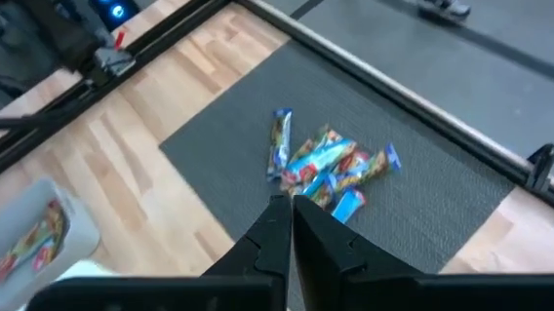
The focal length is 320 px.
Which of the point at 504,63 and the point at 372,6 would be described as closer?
the point at 504,63

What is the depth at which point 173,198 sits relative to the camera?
55.3 centimetres

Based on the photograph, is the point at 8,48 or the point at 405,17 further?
the point at 8,48

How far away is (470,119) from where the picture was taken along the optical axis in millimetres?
1415

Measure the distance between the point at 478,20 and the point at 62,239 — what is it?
6.587ft

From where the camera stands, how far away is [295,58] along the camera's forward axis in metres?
0.66

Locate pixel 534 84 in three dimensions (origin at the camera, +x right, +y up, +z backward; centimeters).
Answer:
(115.3, 31.8, -144.9)

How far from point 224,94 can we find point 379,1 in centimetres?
161.2

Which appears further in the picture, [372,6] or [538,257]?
[372,6]

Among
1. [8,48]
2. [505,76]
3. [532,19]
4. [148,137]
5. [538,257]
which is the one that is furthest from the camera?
[8,48]

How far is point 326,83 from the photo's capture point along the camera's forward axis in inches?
24.04

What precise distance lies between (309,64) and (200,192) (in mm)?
328

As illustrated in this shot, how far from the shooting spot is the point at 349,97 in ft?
1.93

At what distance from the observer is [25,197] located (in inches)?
20.40

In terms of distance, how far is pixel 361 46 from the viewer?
172.3 centimetres

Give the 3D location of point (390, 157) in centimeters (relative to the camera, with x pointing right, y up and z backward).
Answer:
(17.6, -0.3, -50.1)

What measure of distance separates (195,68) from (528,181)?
0.62m

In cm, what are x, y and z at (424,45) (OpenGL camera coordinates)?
(75.9, 56.7, -165.6)

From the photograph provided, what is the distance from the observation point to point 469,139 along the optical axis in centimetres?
49.7

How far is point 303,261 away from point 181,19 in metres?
0.81

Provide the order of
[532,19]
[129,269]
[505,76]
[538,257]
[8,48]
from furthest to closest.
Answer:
[8,48]
[532,19]
[505,76]
[129,269]
[538,257]

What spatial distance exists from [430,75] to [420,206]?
129.5 centimetres

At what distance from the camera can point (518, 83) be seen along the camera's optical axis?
146.6 centimetres
